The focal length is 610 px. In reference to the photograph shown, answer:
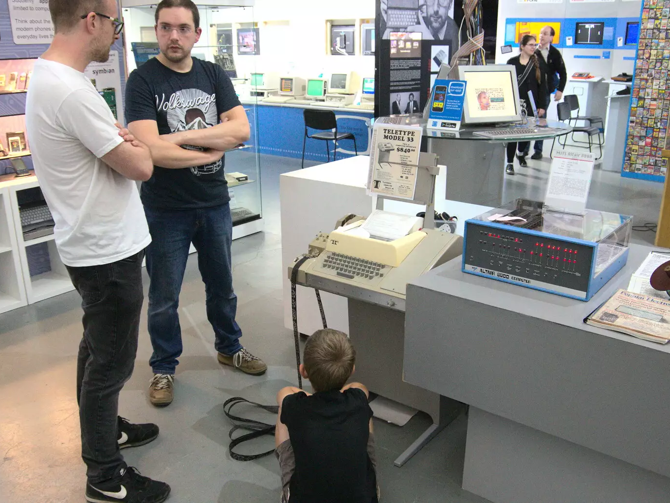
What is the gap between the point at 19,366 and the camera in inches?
123

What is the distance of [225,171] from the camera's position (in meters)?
5.56

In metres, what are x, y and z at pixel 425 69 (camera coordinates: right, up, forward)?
(0.65, 1.30, 4.35)

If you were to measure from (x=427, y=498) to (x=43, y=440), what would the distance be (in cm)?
158

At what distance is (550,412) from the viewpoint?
1.81m

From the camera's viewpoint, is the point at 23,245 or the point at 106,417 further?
the point at 23,245

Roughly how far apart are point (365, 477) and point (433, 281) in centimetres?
67

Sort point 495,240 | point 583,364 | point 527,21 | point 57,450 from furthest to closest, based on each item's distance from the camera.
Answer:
point 527,21
point 57,450
point 495,240
point 583,364

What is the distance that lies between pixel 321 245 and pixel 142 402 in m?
1.17

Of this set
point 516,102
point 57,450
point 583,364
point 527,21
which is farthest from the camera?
point 527,21

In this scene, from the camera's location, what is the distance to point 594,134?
7.90 m

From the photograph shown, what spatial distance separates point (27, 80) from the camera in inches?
154

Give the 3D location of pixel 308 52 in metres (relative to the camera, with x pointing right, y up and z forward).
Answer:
(-0.42, 3.15, 9.68)

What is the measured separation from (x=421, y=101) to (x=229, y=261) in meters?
2.24

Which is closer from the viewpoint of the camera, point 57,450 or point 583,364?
point 583,364

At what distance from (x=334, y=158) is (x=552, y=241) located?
6523 mm

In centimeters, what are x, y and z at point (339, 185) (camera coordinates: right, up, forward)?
(2, 32, 295)

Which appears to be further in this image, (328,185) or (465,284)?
(328,185)

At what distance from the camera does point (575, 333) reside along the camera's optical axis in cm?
171

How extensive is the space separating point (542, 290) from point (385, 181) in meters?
0.78

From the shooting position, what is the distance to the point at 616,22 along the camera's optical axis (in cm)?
761

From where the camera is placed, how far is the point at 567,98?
25.3ft

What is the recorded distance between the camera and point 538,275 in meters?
1.95
